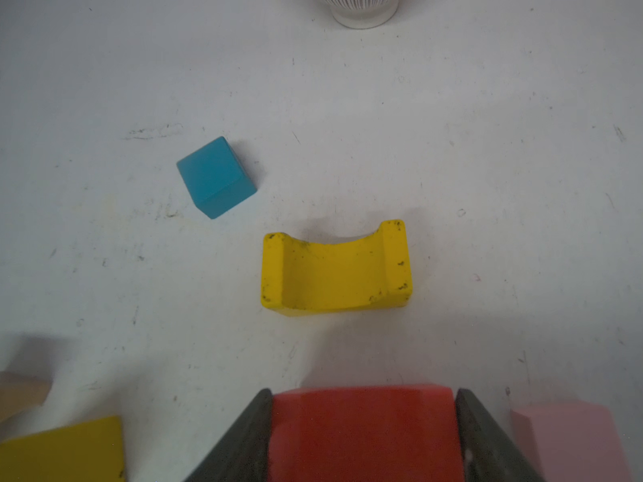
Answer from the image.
**Question:** is the surface at (539,389) further away than 20 cm from cam
Options: No | Yes
**Answer:** No

**Question:** camera to the teal cube @ (217,177) distance pls
Options: 9.6 cm | 15.0 cm | 6.1 cm
**Answer:** 15.0 cm

**Question:** please estimate depth for the yellow arch @ (335,272)
Options: 6.3 cm | 11.6 cm
**Answer:** 11.6 cm

**Question:** 19 cm — is the surface at (640,352) closer than that to the camera?
Options: No | Yes
**Answer:** Yes

**Question:** What's the depth to the surface at (154,52)?
Options: 23.0 cm | 38.5 cm
**Answer:** 23.0 cm

**Question:** What's the spatial distance between the yellow arch @ (335,272) and the teal cube @ (217,177)?
Options: 2.0 cm | 3.2 cm | 8.1 cm | 5.1 cm
**Answer:** 8.1 cm

**Question:** How far is the surface at (65,384) to the surface at (154,52)?
Options: 37.0 cm | 7.1 cm | 21.3 cm | 12.3 cm
**Answer:** 21.3 cm

